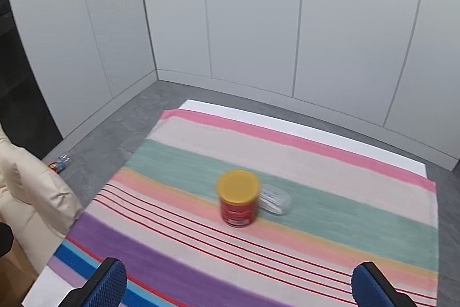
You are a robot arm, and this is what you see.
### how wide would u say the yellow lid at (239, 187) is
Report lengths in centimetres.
Around 5.6 cm, I'd say.

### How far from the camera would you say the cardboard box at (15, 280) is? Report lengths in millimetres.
I'd say 277 mm.

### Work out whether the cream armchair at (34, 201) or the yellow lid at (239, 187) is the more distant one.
The cream armchair.

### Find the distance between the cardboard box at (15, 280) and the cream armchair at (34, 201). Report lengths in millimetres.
175 mm

